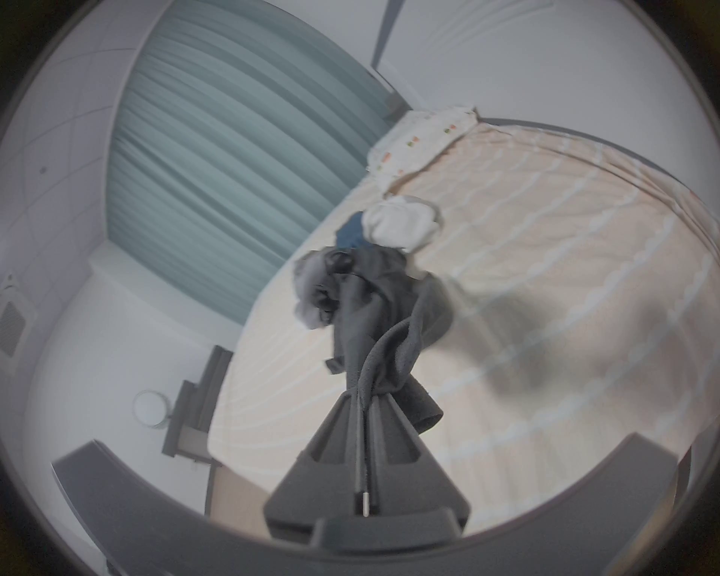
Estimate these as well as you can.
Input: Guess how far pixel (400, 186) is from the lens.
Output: 59.8 centimeters.
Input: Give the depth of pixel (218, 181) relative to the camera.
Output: 134.7 centimeters.
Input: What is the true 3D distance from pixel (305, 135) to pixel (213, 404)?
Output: 309.6 centimeters.
